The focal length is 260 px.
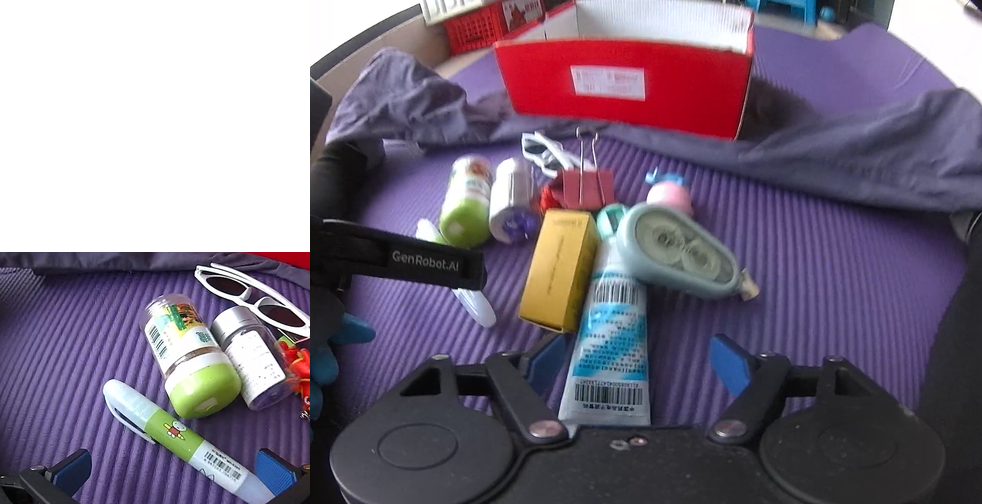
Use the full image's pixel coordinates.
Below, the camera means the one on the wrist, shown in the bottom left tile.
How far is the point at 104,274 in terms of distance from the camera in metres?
0.25

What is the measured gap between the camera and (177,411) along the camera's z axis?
0.478ft

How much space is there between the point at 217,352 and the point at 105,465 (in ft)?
0.33

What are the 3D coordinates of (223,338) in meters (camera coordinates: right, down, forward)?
(0.045, -0.027, 0.165)

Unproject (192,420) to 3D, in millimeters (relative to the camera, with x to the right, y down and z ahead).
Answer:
(25, 28, 169)

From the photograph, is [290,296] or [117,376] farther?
[290,296]

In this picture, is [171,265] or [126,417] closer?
[126,417]

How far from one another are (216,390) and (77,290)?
0.18 m

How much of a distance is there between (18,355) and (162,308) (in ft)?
0.47

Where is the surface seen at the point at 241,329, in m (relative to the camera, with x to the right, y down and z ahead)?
(0.056, -0.031, 0.158)

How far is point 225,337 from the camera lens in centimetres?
16.3

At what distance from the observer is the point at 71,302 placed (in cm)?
23.8

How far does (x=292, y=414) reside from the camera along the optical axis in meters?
0.16

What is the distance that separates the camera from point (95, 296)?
237 millimetres

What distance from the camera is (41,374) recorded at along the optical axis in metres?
0.20

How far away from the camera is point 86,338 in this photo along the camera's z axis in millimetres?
213

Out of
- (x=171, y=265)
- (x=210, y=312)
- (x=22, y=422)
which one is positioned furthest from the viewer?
(x=171, y=265)

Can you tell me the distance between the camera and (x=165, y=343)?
0.513 feet

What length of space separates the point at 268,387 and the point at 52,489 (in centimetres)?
12.2

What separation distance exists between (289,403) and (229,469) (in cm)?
7.3

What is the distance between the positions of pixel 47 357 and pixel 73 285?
9.1 centimetres

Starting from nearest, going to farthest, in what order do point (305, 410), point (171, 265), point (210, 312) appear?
point (305, 410) < point (210, 312) < point (171, 265)

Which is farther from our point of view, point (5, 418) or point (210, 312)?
point (210, 312)
